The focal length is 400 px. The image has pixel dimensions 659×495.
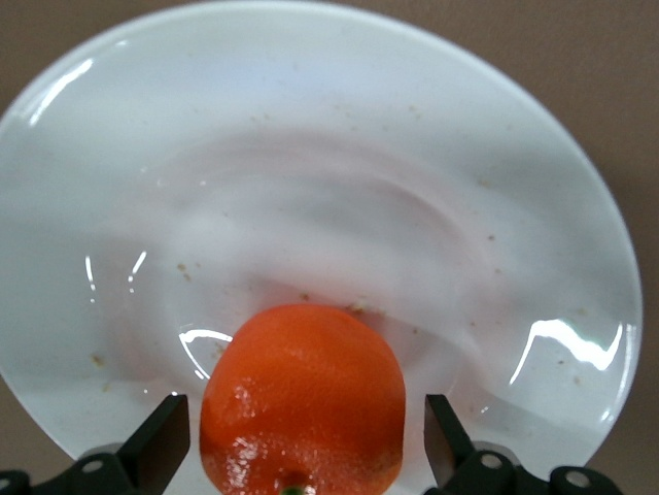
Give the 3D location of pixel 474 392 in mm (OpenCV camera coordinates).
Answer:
(58, 58, 163)

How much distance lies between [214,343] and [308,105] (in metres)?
0.112

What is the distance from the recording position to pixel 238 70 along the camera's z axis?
106 millimetres

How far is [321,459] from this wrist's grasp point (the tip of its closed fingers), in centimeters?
4.9

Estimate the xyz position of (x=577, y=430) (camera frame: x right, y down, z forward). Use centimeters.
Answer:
(9.0, 6.5, 14.5)

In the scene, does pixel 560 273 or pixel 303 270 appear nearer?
pixel 560 273

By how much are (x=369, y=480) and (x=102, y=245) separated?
0.400ft

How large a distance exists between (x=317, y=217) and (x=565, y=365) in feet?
0.329

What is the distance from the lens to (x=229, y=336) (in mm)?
172

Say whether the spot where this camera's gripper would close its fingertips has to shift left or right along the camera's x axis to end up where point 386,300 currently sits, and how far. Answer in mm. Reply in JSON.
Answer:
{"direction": "right", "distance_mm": 31}

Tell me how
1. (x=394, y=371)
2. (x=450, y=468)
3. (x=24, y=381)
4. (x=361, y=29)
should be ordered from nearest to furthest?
1. (x=361, y=29)
2. (x=450, y=468)
3. (x=394, y=371)
4. (x=24, y=381)

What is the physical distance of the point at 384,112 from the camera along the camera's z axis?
10.7 centimetres

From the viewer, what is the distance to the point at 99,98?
110 millimetres

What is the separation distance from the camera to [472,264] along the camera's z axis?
5.42 inches

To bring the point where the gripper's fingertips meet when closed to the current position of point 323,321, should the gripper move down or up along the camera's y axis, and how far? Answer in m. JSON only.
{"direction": "up", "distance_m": 0.039}

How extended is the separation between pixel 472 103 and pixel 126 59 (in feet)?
0.290

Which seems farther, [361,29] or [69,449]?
[69,449]

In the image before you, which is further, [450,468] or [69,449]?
[69,449]

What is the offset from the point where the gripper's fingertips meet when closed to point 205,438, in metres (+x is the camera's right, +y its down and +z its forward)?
(-0.030, -0.002, -0.037)

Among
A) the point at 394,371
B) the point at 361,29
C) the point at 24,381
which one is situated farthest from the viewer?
the point at 24,381

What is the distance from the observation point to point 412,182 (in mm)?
123

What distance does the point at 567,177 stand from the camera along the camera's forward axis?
0.104 m

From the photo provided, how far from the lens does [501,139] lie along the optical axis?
10.3 centimetres

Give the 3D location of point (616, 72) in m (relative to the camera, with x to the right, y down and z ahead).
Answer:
(0.082, -0.052, 0.114)

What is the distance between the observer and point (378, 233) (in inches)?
5.38

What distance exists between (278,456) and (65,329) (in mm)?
103
